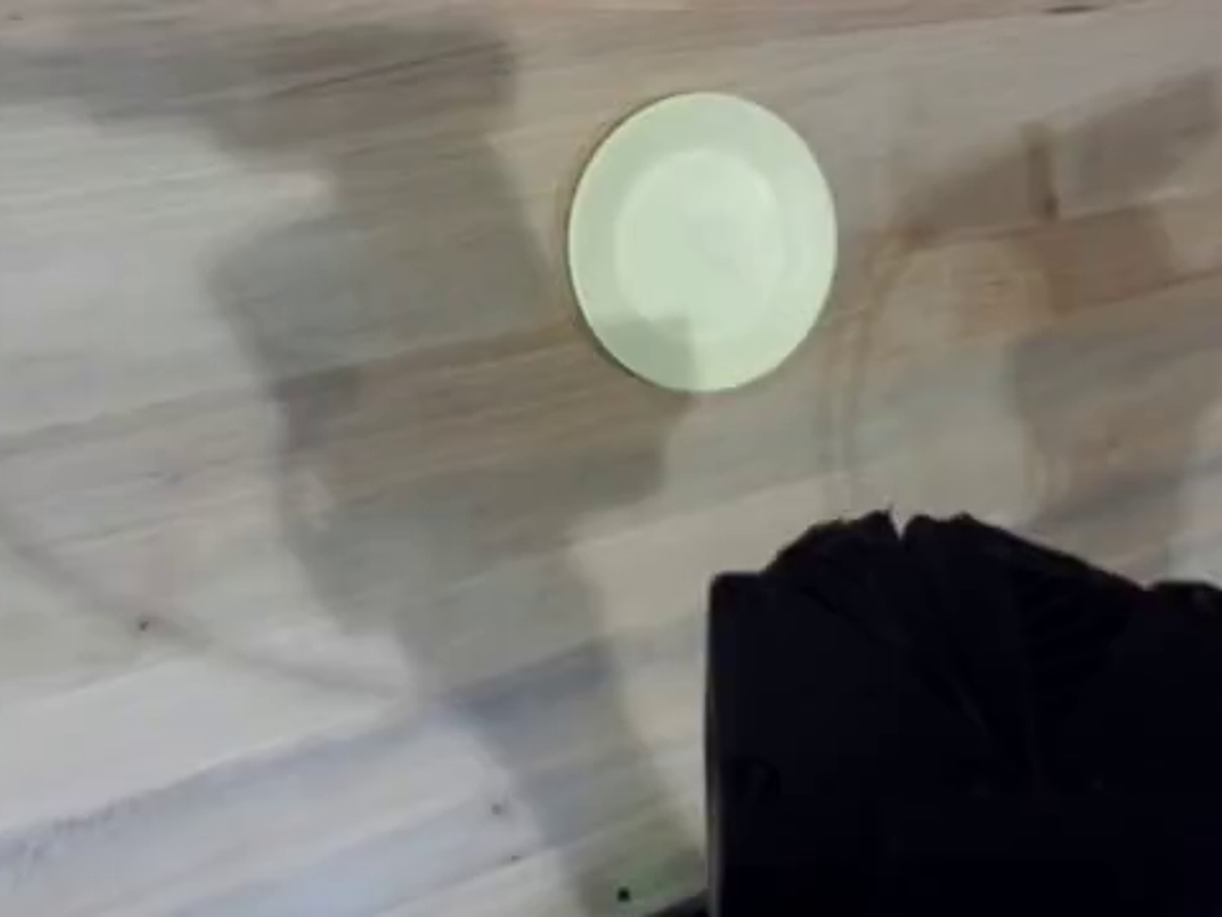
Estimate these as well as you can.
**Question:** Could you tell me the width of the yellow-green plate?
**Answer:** roughly 11.4 centimetres

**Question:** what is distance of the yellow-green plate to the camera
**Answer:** roughly 37.1 centimetres

